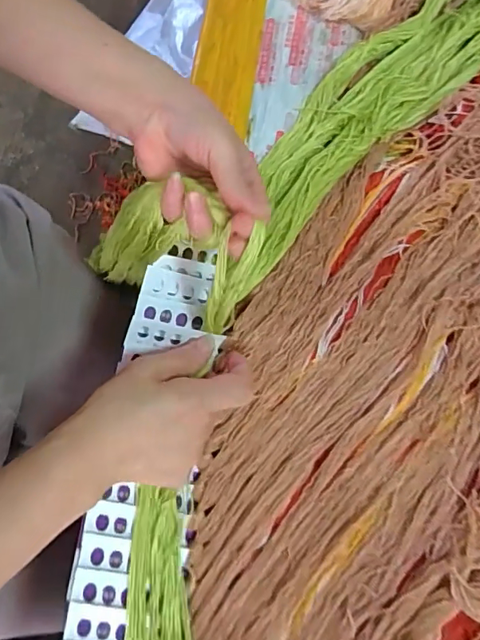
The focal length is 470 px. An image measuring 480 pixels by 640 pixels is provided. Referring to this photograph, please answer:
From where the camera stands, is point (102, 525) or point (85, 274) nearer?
point (102, 525)

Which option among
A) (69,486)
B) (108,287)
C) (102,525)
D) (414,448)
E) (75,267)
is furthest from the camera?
(108,287)

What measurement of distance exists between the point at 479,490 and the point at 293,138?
1.004 ft

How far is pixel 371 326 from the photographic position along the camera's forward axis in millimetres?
426

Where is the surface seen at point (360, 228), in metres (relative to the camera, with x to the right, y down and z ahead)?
(0.105, -0.088, 0.447)

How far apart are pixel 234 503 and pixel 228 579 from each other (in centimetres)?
4.8

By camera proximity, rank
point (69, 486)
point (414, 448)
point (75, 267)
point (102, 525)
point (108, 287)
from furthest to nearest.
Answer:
point (108, 287) → point (75, 267) → point (414, 448) → point (102, 525) → point (69, 486)

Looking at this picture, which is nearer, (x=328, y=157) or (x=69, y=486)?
(x=69, y=486)

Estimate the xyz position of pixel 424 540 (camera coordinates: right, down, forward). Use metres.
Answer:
(0.122, 0.143, 0.426)

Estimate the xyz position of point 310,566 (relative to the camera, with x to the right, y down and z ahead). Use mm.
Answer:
(41, 161, 411)

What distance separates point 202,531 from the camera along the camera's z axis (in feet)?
1.328

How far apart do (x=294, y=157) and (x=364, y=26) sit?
18.1 centimetres

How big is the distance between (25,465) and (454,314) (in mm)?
345

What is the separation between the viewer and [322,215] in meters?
0.444

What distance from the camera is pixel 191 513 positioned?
0.404 m

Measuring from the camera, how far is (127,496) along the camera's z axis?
39.1 cm

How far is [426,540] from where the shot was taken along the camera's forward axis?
426 millimetres

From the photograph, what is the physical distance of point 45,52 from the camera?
0.285 m

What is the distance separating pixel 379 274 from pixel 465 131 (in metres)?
0.155

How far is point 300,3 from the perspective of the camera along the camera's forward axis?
0.458 metres

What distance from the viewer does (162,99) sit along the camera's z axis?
0.298 metres

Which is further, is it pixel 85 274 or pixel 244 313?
pixel 85 274

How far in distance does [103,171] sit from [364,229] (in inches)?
28.39
